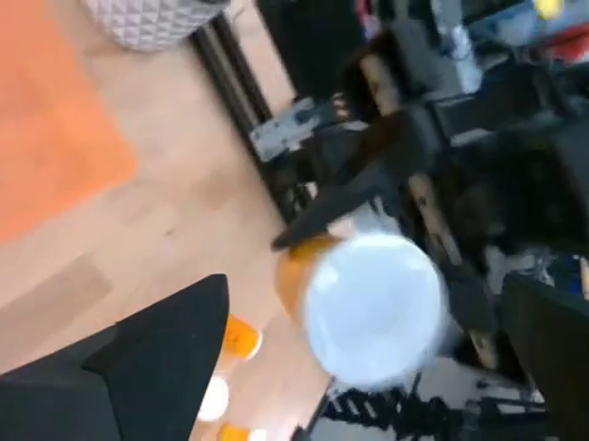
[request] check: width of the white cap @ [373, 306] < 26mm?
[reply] No.
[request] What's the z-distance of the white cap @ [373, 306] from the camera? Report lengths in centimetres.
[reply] Looks like 11.5cm.
